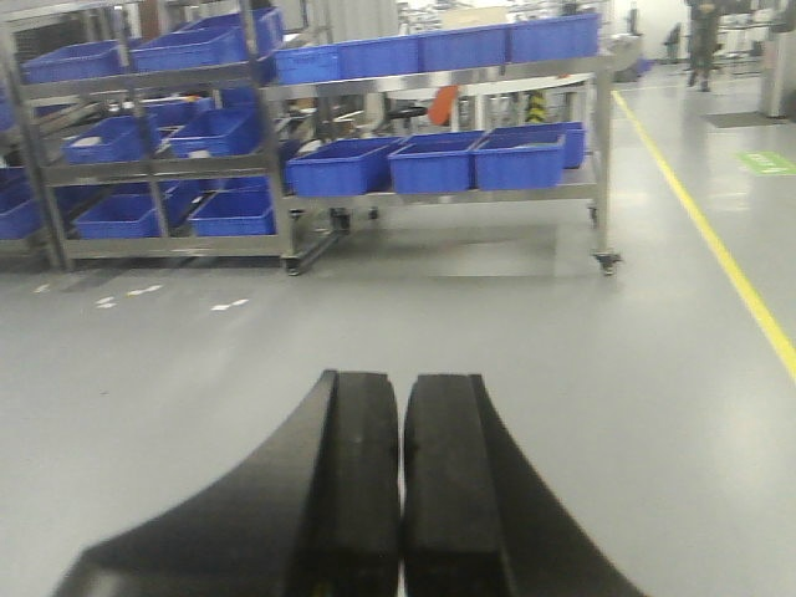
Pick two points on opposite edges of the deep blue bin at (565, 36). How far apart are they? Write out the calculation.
Physical size ≈ 32.1 cm
Edge pixels: (510, 43), (597, 33)
Apparent size = sqrt((597 - 510)^2 + (43 - 33)^2) = 88 px
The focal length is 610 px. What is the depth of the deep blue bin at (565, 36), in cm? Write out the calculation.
Distance from the camera = focal length * physical size / apparent size = 610 * 32.1 / 88 = 222.5 cm
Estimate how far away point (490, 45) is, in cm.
239.4
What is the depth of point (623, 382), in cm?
179.7
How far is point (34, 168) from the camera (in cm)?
300.4
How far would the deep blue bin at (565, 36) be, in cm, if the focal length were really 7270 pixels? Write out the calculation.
Distance from the camera = focal length * physical size / apparent size = 7270 * 32.1 / 88 = 2651.9 cm
